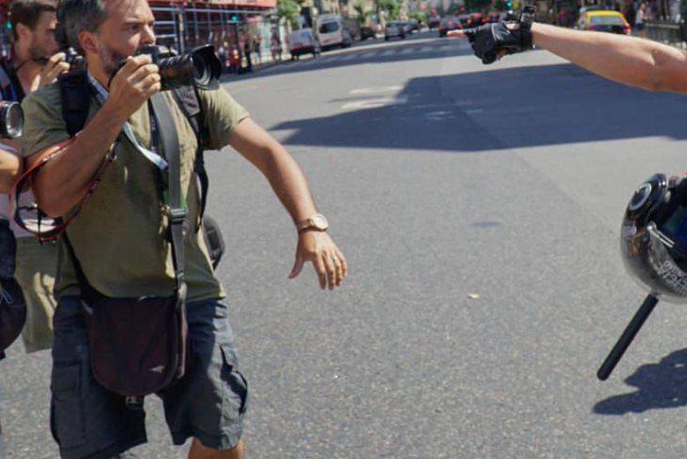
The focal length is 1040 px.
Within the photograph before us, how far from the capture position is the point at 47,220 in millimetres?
2873

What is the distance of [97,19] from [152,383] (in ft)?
3.18

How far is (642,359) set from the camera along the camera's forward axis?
472 cm

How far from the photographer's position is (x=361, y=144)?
1347cm

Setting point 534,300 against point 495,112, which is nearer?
point 534,300

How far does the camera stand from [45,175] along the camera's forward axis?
2.63 metres

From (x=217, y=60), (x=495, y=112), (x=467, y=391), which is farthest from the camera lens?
(x=495, y=112)

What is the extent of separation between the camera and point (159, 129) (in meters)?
2.82

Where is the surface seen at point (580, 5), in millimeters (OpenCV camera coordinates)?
(16109, -15205, 70011)

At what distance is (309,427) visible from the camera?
4183 mm

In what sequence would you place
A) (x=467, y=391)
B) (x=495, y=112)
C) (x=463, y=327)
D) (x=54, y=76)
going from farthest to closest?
(x=495, y=112) > (x=463, y=327) > (x=467, y=391) > (x=54, y=76)

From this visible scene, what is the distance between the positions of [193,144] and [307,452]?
146 centimetres

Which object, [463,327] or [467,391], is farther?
[463,327]

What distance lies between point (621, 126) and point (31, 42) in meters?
10.2

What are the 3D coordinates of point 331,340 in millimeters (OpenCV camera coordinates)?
(-60, 557, 5294)

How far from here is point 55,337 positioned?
2.84 metres

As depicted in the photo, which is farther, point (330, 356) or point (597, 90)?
point (597, 90)

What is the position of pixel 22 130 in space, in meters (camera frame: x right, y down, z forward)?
(-0.82, -0.25, 2.65)

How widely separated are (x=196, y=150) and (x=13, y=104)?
2.14 feet

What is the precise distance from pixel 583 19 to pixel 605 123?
22555mm

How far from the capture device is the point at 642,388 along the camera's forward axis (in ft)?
14.3

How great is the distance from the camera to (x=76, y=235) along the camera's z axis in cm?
283

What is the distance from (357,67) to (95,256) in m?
32.6
